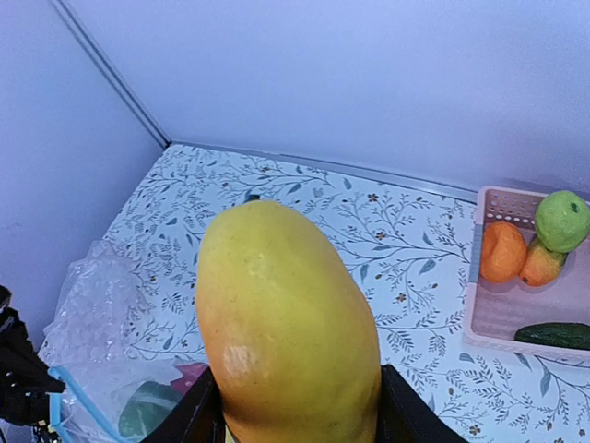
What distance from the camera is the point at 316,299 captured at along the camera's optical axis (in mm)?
75

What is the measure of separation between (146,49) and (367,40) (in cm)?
46.8

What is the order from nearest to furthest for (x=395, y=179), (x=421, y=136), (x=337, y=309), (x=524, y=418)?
(x=337, y=309) < (x=524, y=418) < (x=421, y=136) < (x=395, y=179)

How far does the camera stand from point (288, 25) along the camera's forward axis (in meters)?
0.380

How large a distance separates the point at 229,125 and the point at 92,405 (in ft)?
1.952

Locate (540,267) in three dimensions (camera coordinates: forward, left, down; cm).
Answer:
(31.7, -31.5, 6.1)

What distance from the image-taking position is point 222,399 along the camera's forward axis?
0.078m

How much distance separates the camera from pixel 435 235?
450 millimetres

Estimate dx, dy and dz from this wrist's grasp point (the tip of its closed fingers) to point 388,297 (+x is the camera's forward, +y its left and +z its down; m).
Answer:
(0.331, -0.130, 0.058)

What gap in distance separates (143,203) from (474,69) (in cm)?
74.4

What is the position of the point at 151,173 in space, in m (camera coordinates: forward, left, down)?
(0.785, 0.391, -0.127)

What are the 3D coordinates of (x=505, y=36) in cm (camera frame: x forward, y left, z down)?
(25.0, -22.9, -20.1)

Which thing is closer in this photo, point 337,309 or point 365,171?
point 337,309

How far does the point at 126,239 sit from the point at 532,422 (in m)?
0.841

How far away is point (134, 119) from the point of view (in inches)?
30.39

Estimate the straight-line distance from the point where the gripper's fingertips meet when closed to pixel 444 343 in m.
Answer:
0.350

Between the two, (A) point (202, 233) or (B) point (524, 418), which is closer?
(B) point (524, 418)

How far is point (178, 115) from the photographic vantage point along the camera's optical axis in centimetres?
72.3

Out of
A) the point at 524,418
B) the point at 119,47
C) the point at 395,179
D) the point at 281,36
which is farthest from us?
the point at 119,47

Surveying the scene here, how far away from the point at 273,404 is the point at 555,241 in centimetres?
39.2

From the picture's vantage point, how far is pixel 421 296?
0.408 m

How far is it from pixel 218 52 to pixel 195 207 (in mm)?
323

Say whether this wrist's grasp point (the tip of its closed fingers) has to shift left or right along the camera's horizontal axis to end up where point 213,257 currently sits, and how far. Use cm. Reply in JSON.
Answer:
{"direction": "left", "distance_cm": 2.4}

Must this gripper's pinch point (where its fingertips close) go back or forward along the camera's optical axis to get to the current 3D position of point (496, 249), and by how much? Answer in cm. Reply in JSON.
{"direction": "forward", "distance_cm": 24.4}

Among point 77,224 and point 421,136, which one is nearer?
point 421,136

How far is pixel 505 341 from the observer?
0.990 ft

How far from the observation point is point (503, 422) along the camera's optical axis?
0.278 m
